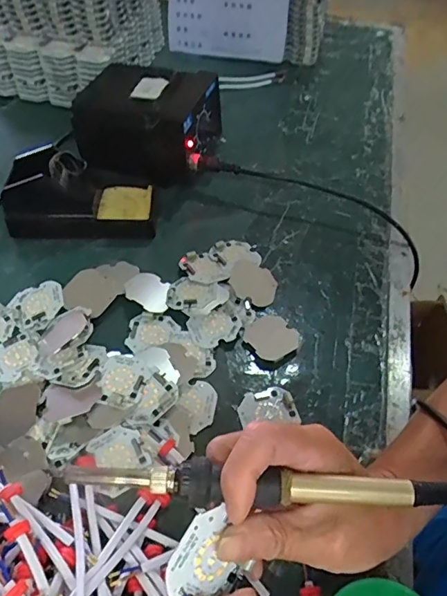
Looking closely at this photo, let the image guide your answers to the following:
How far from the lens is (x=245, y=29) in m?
0.705

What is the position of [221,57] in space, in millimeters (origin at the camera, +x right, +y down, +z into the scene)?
(-4, -378, 746)

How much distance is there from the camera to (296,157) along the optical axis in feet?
1.953

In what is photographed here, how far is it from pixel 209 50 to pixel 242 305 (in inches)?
19.34

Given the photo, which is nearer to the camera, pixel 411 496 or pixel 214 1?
pixel 411 496

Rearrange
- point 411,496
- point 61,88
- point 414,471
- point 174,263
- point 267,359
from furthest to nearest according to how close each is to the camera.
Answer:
point 61,88 → point 174,263 → point 267,359 → point 414,471 → point 411,496

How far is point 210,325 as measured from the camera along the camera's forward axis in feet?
1.434

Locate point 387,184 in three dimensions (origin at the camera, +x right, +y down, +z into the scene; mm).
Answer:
(200, -139, 583)

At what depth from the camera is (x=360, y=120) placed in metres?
0.650

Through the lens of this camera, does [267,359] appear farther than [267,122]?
No

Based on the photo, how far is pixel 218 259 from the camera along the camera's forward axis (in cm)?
48.6

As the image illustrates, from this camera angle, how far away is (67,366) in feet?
1.299

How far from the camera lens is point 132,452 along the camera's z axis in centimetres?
36.0

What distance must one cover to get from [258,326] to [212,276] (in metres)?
0.069

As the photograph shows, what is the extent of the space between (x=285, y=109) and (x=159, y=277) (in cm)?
34.9

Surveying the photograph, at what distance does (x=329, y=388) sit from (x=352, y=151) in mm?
341

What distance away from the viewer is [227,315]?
44.1cm

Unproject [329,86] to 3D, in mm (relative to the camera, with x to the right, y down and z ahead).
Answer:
(156, -309, 698)

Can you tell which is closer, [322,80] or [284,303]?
[284,303]

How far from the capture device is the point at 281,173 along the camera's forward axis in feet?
1.920

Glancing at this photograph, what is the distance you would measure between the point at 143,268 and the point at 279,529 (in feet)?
1.020

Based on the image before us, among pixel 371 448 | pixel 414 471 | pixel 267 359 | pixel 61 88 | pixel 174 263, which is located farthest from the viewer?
pixel 61 88

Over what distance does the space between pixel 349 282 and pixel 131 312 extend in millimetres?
219
